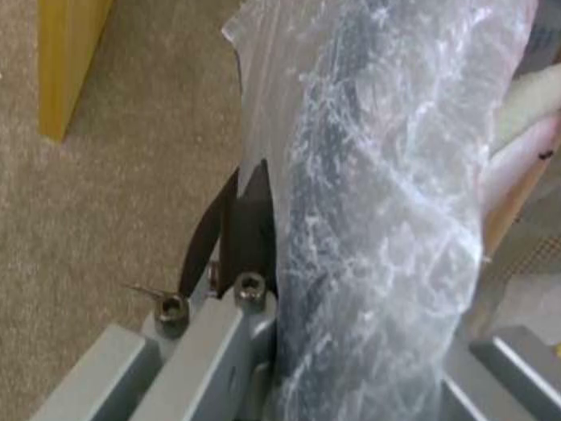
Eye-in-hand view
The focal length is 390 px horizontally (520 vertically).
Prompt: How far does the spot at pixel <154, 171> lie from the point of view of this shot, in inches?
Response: Around 17 in

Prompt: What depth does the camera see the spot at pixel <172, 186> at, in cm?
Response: Around 43 cm

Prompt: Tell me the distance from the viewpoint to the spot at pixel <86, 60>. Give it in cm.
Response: Around 40 cm

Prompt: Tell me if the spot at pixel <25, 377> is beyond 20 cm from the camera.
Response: Yes

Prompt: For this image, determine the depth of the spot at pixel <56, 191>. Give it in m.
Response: Around 0.37 m

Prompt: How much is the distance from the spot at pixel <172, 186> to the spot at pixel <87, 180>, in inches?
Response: Around 4 in

